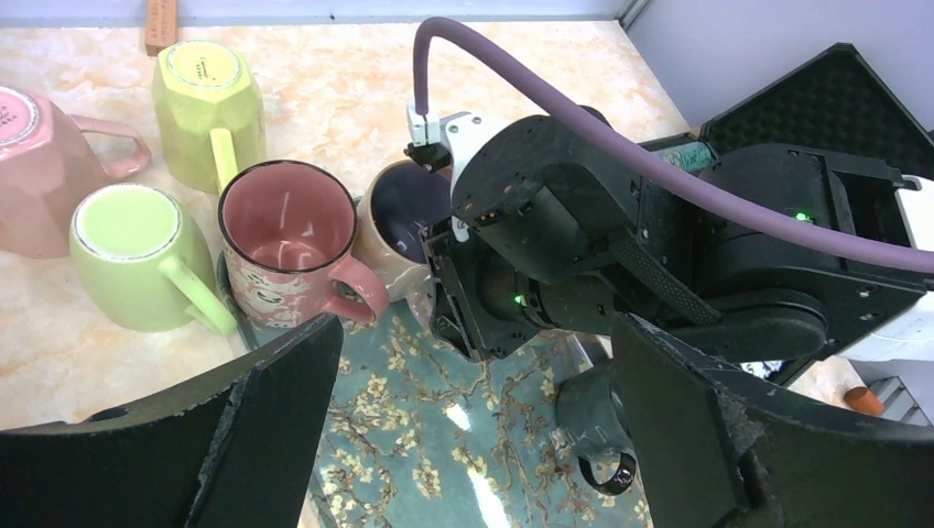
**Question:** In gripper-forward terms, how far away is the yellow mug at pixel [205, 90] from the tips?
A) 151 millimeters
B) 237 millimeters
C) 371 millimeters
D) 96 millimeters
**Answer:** B)

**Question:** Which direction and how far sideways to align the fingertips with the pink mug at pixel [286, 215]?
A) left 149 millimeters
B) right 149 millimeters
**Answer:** A)

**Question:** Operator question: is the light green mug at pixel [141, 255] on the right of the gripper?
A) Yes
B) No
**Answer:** B)

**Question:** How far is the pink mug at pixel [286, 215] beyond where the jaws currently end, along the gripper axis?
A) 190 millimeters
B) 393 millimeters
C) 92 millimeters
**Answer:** A)

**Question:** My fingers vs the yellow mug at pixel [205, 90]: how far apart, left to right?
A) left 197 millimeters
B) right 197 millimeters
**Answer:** A)

